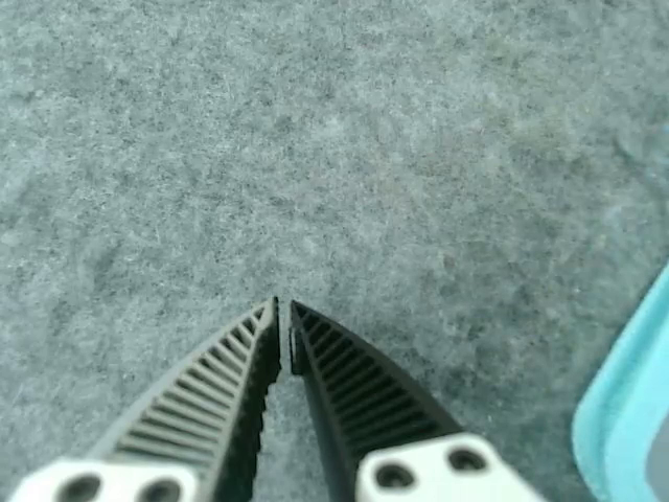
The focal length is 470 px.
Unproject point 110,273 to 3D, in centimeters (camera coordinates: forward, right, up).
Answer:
(17.5, -8.2, -0.8)

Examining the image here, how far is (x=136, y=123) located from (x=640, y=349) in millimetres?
205

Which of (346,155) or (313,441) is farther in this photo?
(346,155)

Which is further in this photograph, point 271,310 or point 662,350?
point 662,350

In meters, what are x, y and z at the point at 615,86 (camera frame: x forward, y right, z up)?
(0.200, 0.120, 0.070)

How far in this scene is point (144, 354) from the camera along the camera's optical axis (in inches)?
6.51

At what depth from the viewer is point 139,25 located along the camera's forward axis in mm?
207

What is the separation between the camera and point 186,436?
0.085m

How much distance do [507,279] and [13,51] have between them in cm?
22.7

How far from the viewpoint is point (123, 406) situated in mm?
160

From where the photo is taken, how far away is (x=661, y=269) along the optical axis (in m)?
0.170

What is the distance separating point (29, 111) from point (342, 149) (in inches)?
5.16

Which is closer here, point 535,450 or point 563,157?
point 535,450

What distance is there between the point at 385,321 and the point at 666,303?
0.097m

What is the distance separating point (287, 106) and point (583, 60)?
0.130m

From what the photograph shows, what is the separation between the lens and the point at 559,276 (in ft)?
0.551

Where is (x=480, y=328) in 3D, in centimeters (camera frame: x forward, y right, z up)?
(16.4, 5.1, -2.6)

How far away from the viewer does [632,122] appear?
0.194 meters

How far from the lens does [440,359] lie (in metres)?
0.158

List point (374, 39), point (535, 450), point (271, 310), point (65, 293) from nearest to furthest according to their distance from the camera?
point (271, 310) → point (535, 450) → point (65, 293) → point (374, 39)

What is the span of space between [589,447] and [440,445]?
0.098 meters

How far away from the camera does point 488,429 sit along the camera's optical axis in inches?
6.01

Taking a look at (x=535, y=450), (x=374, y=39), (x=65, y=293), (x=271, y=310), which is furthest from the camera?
(x=374, y=39)
